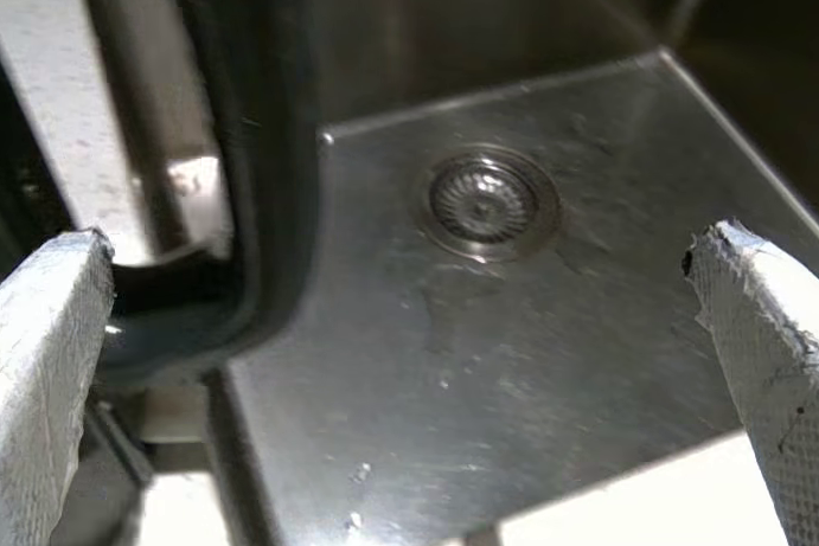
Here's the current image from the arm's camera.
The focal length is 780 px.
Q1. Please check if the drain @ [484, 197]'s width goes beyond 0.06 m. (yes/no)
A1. Yes

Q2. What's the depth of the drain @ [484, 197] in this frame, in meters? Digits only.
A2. 0.621

